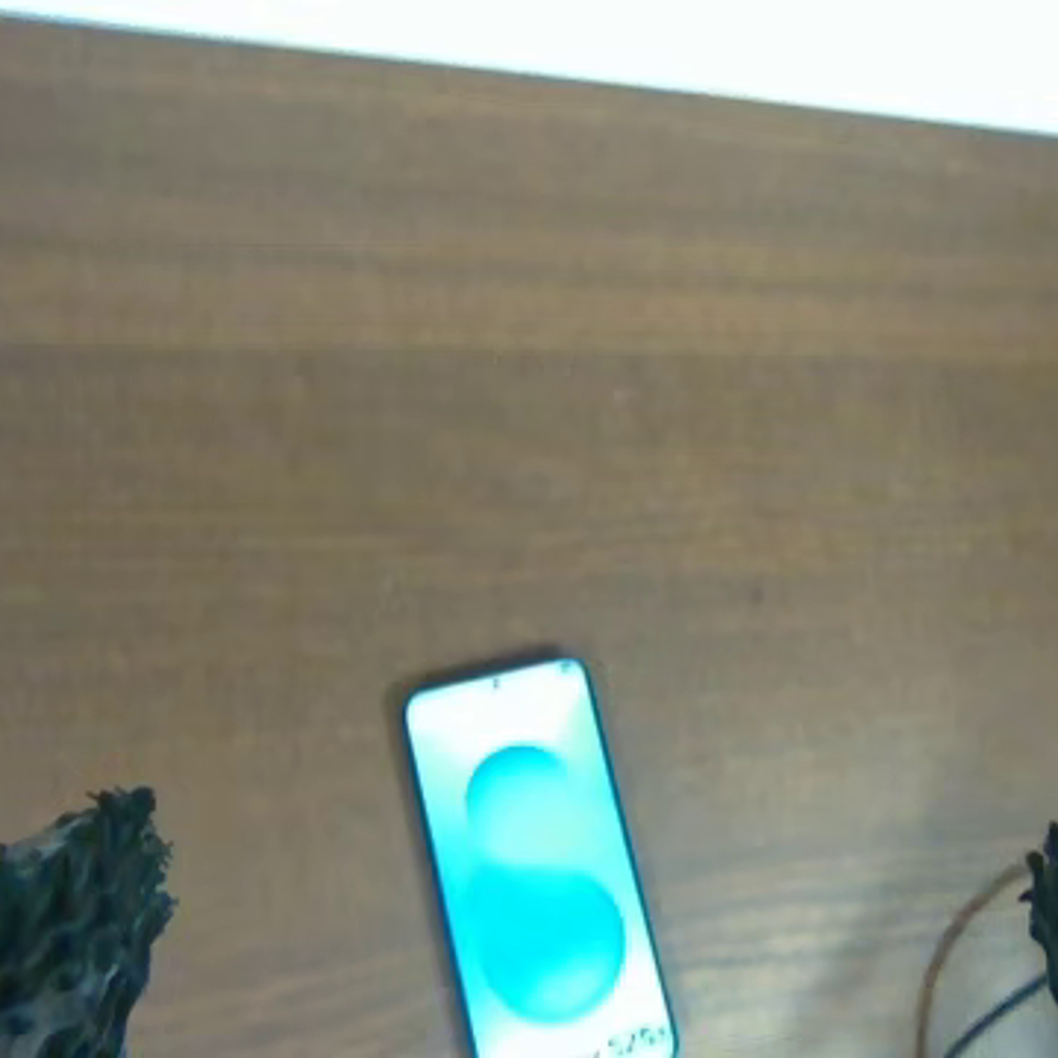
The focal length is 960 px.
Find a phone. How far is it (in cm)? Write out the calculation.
Position in the image: (527, 833)
Edges: (441, 896), (630, 852)
Size in the image = sqrt((630 - 441)^2 + (896 - 852)^2) = 194 px
Actual size ≈ 7.4 cm
Distance from the camera = focal length * actual size / size in the image = 960 * 7.4 / 194 = 36.6 cm
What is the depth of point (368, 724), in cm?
36.6
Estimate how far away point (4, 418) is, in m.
0.356
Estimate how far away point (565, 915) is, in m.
0.359
